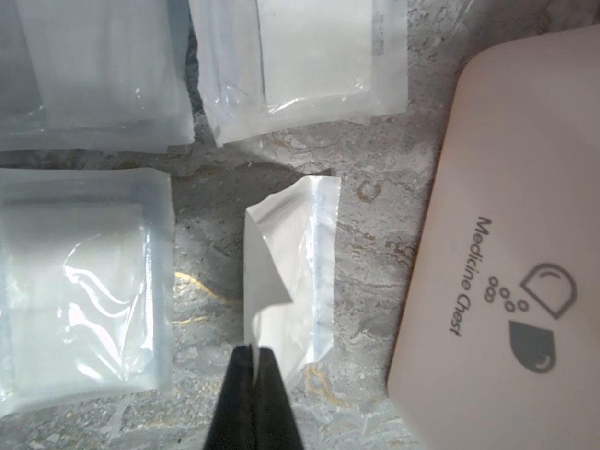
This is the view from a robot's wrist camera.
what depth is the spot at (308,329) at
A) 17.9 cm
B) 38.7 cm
A
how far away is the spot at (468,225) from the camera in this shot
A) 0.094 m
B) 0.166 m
B
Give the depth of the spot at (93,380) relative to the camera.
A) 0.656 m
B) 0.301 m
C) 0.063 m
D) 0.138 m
D
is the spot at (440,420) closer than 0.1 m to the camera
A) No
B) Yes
A
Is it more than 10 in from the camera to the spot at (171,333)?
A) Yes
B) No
B
